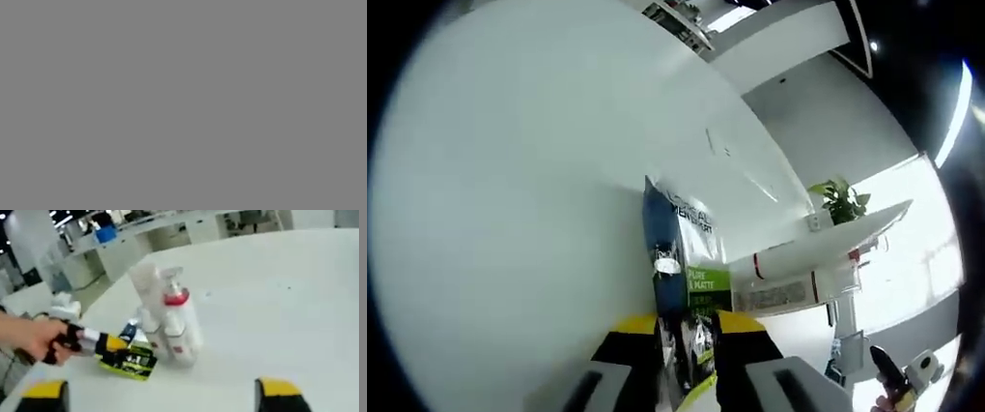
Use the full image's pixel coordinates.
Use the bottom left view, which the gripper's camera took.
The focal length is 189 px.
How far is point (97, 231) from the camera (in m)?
2.890
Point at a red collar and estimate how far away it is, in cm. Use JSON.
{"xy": [177, 298], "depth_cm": 29.1}
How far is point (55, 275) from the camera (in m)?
3.710
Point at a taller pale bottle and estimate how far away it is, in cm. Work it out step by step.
Position in the image: (147, 287)
Opposite edges: (139, 264), (163, 314)
Span in pixels = sqrt((163 - 139)^2 + (314 - 264)^2) = 55 px
Real span: about 9.0 cm
Depth = focal length * real span / span in pixels = 189 * 9.0 / 55 = 30.9 cm
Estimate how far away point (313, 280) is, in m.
0.386
